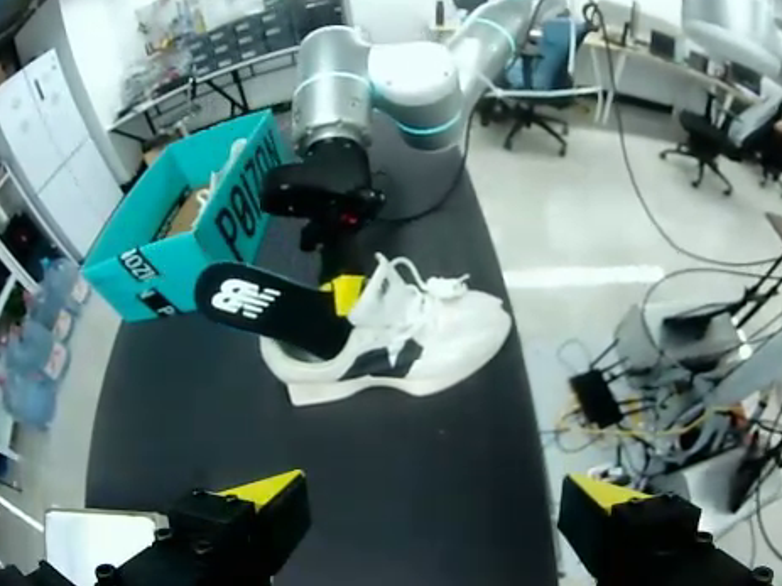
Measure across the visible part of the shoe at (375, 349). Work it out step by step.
Physical span ≈ 24.8 cm
Endpoints: (298, 405), (465, 286)
Span in the image = √((465 - 298)² + (405 - 286)²) = 205 px
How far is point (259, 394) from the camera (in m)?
0.422
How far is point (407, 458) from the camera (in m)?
0.383
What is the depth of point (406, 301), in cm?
35.8
